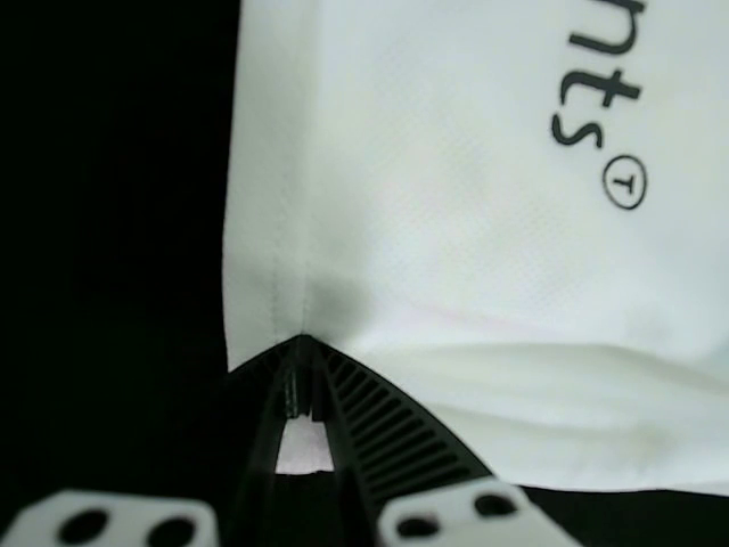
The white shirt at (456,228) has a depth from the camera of 0.146 m.
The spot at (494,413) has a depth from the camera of 0.173 m.
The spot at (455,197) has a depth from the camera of 0.144 m.
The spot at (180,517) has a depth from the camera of 0.079 m.
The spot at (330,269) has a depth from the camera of 0.146 m.
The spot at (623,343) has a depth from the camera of 0.167 m.
